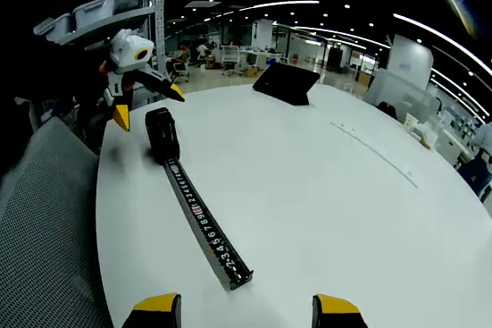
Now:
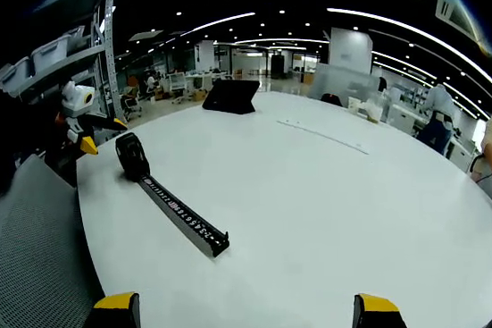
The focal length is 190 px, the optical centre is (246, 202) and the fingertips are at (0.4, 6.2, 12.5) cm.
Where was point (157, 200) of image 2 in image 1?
[180, 196]
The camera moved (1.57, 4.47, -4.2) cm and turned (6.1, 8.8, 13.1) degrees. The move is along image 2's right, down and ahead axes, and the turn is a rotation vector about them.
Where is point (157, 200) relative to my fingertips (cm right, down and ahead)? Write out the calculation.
In image 1: (180, 196)
Lens distortion: small
Without the rotation = (180, 196) rotated by (-6.1, -8.8, -13.1) degrees = (148, 236)
Shift in y = 236 - 200 = 36 px
Pixels from centre = 236 - 202 = 34 px
Depth = (focal length * move down - pixels from centre * move ahead) / shift = (190 * 4.47 - 34 * (-4.2)) / 36 = (849.3 - (-142.8)) / 36 = 992.1 / 36 = 27.6 cm
Right of the camera: about -14.0 cm
Down from the camera: about -0.2 cm
From the fingertips = (right, down, depth) - fingertips = (-14.0, -0.2, 27.6) - (0.4, 6.2, 12.5) = (-14.4, -6.4, 15.1) cm
Is that point where the fingertips would close? no
